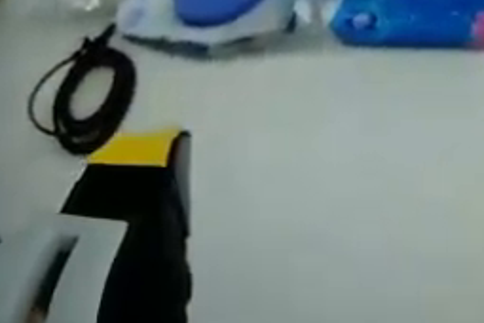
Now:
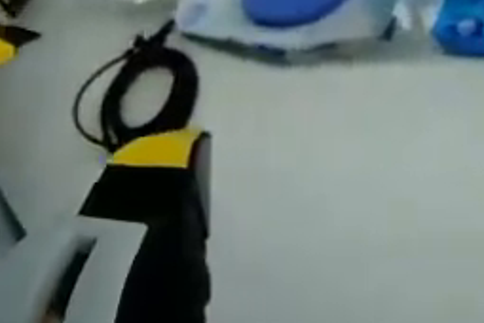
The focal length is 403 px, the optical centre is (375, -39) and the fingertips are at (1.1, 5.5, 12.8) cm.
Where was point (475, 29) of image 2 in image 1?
[369, 22]
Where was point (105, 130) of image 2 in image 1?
[56, 122]
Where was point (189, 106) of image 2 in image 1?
[127, 100]
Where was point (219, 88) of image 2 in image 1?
[154, 82]
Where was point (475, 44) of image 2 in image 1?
[368, 36]
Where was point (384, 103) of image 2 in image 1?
[288, 89]
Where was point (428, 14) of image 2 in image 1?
[327, 9]
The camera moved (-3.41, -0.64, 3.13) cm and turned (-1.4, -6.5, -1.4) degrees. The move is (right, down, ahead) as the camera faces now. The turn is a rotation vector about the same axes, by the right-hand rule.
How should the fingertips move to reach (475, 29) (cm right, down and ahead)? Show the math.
Match in image 1: (369, 22)
Lens distortion: small
Without the rotation = (369, 22) rotated by (1.4, 6.5, 1.4) degrees = (413, 13)
Disparity in x = 413 − 475 = -62 px
Pixels from centre = 413 − 375 = 38 px
Depth = (focal length × move right − pixels from centre × move ahead) / disparity = (403 × (-3.41) − 38 × 3.13) / (-62) = (-1374.23 − 118.94) / (-62) = -1493.17 / (-62) = 24.1 cm
Right of the camera ≈ 6.1 cm
Down from the camera ≈ 4.2 cm
Offset = (right, down, depth) − fingertips = (6.1, 4.2, 24.1) − (1.1, 5.5, 12.8) = (5.0, -1.3, 11.3) cm
Would closing now pinch that exact spot? no
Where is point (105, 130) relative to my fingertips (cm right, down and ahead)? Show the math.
Match in image 1: (56, 122)
Lens distortion: too large to triangulate
Depth ≈ 24.6 cm
Right of the camera ≈ -21.5 cm
Down from the camera ≈ 13.4 cm
Offset = (right, down, depth) − fingertips = (-21.5, 13.4, 24.6) − (1.1, 5.5, 12.8) = (-22.6, 7.9, 11.8) cm
Would closing now pinch that exact spot? no
